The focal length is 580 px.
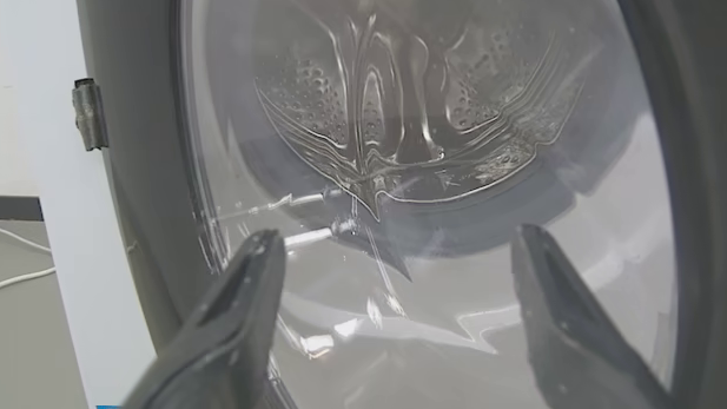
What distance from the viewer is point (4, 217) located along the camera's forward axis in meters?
1.175

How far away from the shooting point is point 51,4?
1.306ft

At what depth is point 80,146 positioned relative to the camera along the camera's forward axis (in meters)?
0.445

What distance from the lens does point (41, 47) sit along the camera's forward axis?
41.2 cm

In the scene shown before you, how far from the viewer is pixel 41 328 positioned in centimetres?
91.0

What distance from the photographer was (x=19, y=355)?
2.804ft

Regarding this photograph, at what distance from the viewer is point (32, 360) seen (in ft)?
2.777
